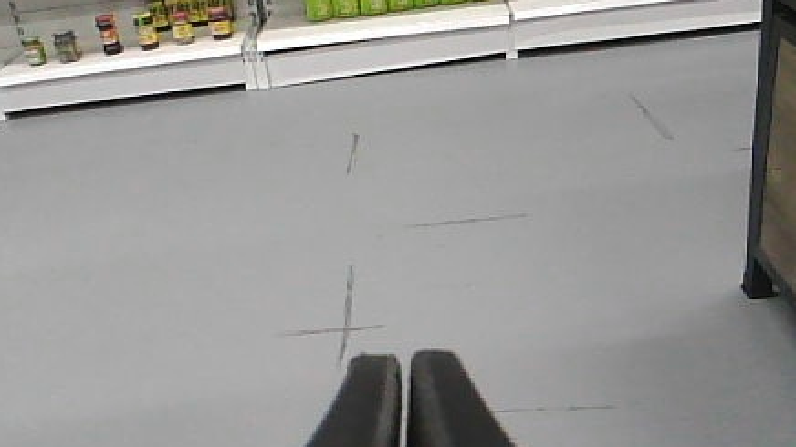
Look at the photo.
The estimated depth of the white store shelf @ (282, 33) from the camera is 3.303 m.
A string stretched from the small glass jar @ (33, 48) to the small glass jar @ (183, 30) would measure 0.549 m.
